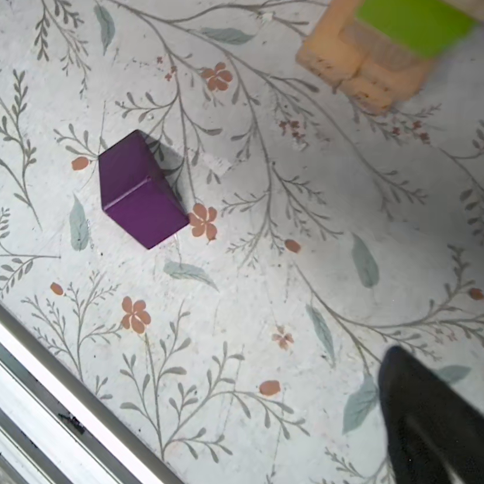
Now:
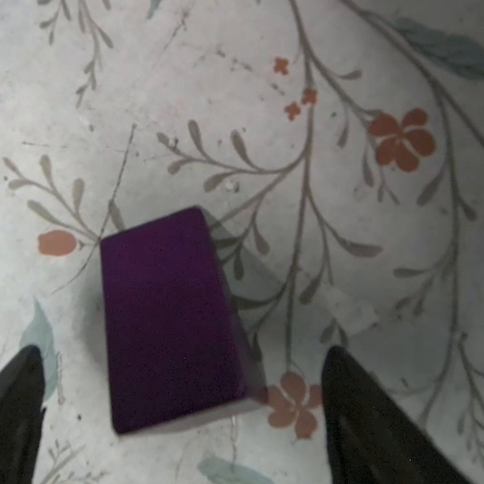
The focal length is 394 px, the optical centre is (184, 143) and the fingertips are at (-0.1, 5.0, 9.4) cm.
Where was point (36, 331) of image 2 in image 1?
[76, 210]
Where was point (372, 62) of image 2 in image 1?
[196, 48]
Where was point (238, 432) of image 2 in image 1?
[179, 244]
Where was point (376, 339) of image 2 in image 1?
[232, 175]
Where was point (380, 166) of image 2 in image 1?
[211, 91]
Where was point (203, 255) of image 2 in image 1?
[143, 149]
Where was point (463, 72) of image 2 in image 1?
[234, 42]
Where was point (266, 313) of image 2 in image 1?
[178, 174]
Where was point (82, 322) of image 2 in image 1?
[96, 201]
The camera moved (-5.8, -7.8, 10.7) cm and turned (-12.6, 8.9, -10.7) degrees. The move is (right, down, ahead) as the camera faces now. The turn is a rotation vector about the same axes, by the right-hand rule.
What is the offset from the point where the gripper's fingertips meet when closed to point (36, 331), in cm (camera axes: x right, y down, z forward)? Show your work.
In image 1: (76, 210)
Lens distortion: small
With the camera's turn undone = (76, 210) rotated by (12.6, -8.9, 10.7) degrees = (5, 96)
Parallax in y = 96 - 331 = -235 px
Pixels from centre = 96 - 143 = -47 px
Depth = (focal length * move down - pixels from centre * move ahead) / parallax = (394 * (-7.8) - (-47) * 10.7) / (-235) = (-3073.2 - (-502.9)) / (-235) = -2570.3 / (-235) = 10.9 cm
Right of the camera ~ -4.1 cm
Down from the camera ~ 4.9 cm
From the fingertips = (right, down, depth) - fingertips = (-4.1, 4.9, 10.9) - (-0.1, 5.0, 9.4) = (-4.0, -0.1, 1.5) cm
Would the fingertips close on that exact spot? maybe
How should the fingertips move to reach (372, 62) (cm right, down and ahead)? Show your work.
In image 1: (196, 48)
Lens distortion: small
With the camera's turn undone = (196, 48) rotated by (12.6, -8.9, 10.7) degrees = (161, -52)
Parallax in x = 161 - 372 = -211 px
Pixels from centre = 161 - 184 = -23 px
Depth = (focal length * move right - pixels from centre * move ahead) / parallax = (394 * (-5.8) - (-23) * 10.7) / (-211) = (-2285.2 - (-246.1)) / (-211) = -2039.1 / (-211) = 9.7 cm
Right of the camera = (x - centre x) * depth / focal length = (372 - 184) * 9.7 / 394 = 4.6 cm
Down from the camera = (y - centre y) * depth / focal length = (62 - 143) * 9.7 / 394 = -2.0 cm
From the fingertips = (right, down, depth) - fingertips = (4.6, -2.0, 9.7) - (-0.1, 5.0, 9.4) = (4.7, -7.0, 0.3) cm
Would the fingertips close on that exact spot? no
